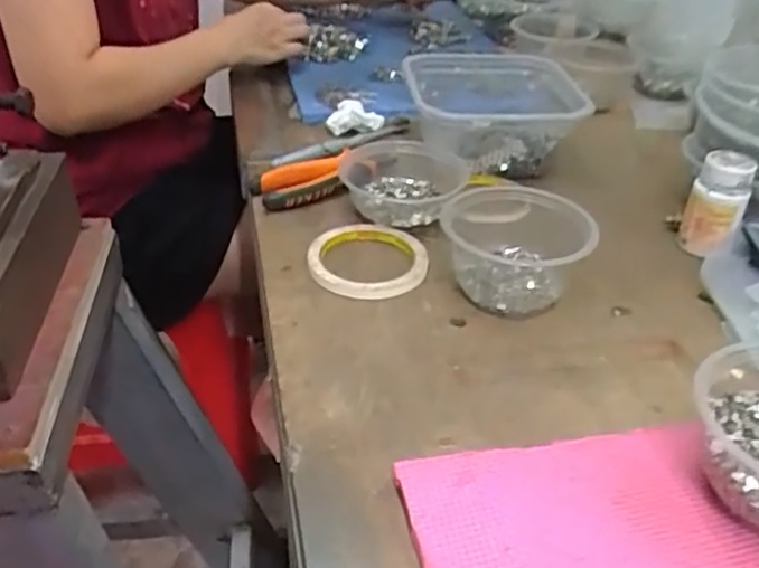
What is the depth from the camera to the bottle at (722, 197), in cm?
61.8
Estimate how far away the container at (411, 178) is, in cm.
68.2
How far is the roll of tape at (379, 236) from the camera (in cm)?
60.1
